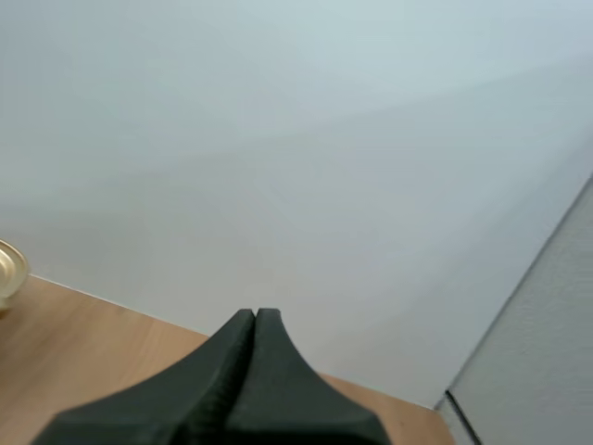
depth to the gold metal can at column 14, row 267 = 15.6 inches
